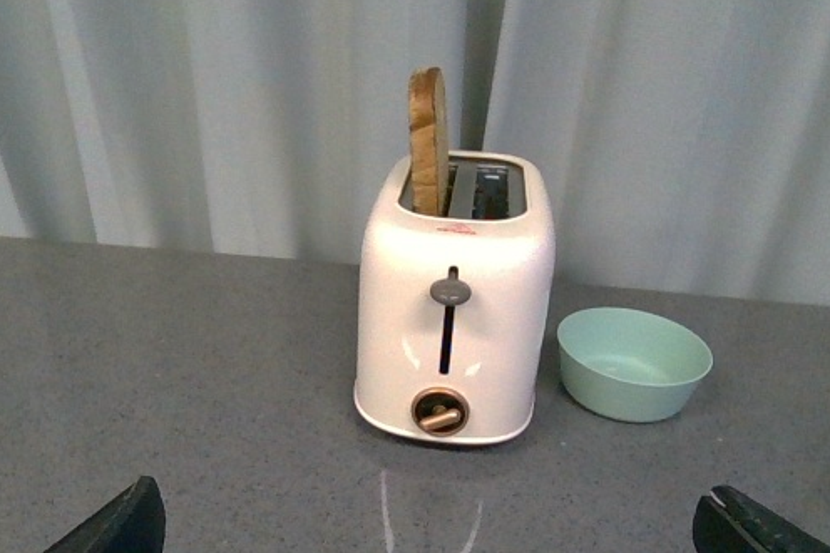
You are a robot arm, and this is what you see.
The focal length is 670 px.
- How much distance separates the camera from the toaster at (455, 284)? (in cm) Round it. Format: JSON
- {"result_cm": 39}
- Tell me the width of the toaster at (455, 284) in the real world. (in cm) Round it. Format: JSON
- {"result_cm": 12}
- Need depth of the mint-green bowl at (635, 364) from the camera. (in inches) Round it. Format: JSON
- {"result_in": 23}
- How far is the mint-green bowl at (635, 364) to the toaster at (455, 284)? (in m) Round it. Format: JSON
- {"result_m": 0.27}
